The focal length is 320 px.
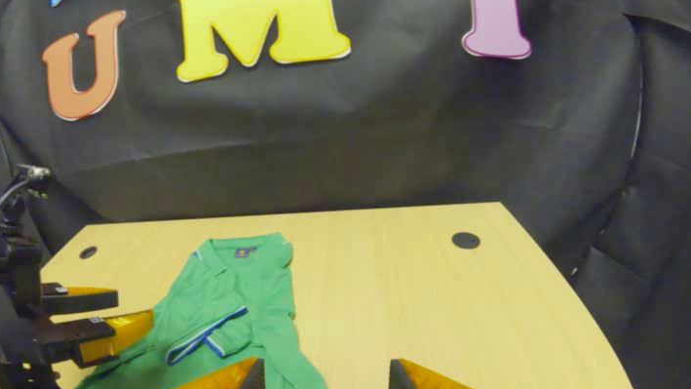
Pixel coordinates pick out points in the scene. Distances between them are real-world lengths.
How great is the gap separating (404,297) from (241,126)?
477 millimetres

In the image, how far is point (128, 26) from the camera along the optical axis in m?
0.477

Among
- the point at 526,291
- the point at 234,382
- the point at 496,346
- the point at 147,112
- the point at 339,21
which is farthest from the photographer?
the point at 147,112

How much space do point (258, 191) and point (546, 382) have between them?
0.665m

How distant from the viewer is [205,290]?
0.444 m

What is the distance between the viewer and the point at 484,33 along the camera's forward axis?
489mm

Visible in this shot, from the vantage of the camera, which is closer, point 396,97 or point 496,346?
point 496,346

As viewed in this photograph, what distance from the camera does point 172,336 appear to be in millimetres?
339

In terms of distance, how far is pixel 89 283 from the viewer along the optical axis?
1.495 ft

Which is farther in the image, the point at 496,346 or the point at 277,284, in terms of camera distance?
the point at 277,284

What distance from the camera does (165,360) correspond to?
30.8 cm

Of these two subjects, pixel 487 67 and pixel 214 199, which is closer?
pixel 487 67

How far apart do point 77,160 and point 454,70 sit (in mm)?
929

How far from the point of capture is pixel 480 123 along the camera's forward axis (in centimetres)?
58.7

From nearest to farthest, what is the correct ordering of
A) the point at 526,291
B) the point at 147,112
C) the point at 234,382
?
the point at 234,382
the point at 526,291
the point at 147,112

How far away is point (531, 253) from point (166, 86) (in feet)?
2.707

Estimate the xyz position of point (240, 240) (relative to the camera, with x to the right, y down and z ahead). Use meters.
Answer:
(-0.211, 0.102, 0.594)

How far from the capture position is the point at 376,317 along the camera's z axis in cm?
40.0

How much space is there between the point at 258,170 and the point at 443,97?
1.363ft

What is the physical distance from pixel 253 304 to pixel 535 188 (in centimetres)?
66.9

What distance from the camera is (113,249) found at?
578 mm

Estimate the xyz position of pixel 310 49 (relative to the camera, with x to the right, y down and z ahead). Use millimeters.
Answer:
(-62, -315, 531)

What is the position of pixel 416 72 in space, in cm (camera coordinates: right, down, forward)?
(13.6, -26.6, 54.4)
